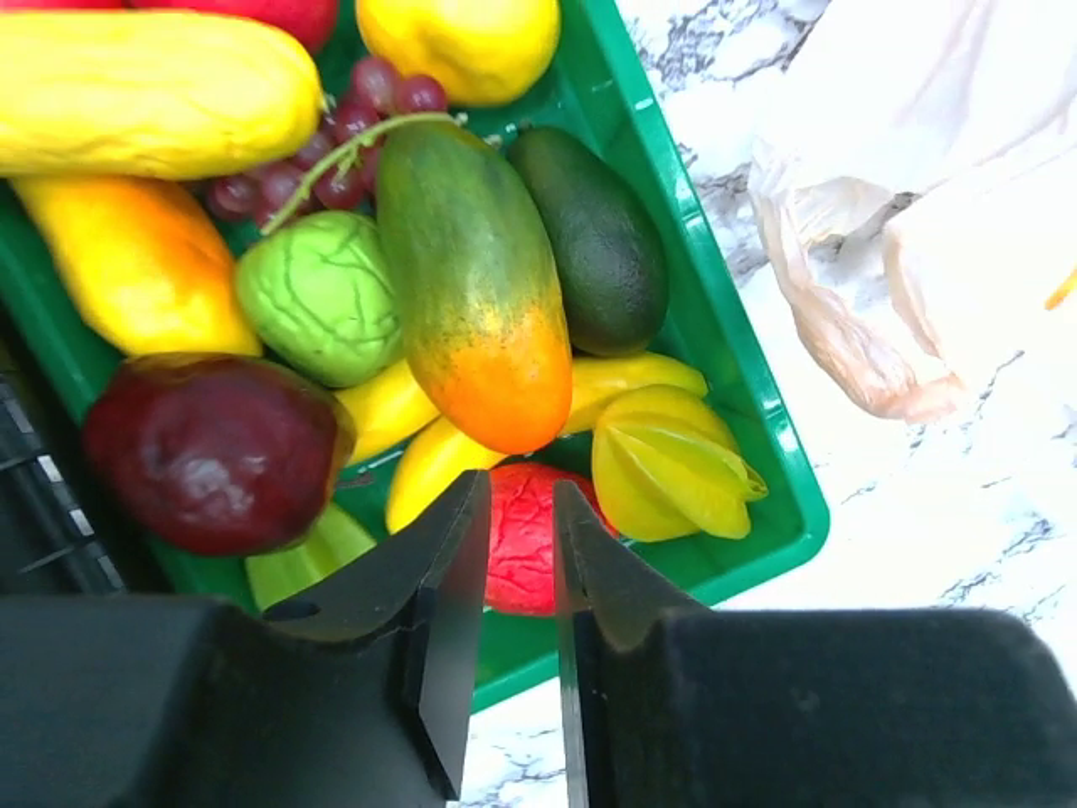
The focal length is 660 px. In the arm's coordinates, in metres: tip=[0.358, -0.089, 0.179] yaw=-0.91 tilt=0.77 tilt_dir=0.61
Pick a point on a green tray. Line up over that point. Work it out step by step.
Green tray: pixel (596, 93)
Where the gripper would land: (513, 442)
Gap right in the picture ~ 0.033 m
Gap up in the picture ~ 0.132 m
Picture right, in the arm's axes = (cos(yaw), sin(yaw)) = (cos(-0.91), sin(-0.91)) = (0.614, -0.790)
Picture up, in the arm's axes = (-sin(yaw), cos(yaw)) = (0.790, 0.614)
Move = gap right * picture right + gap up * picture up = 0.033 * (0.614, -0.790) + 0.132 * (0.790, 0.614) = (0.125, 0.055) m
Target = tip + move = (0.358, -0.089) + (0.125, 0.055) = (0.483, -0.034) m
Length of the move = sqrt(0.125**2 + 0.055**2) = 0.137 m
Already lined up (within 0.02 m)? 0.137 >= 0.02, so no
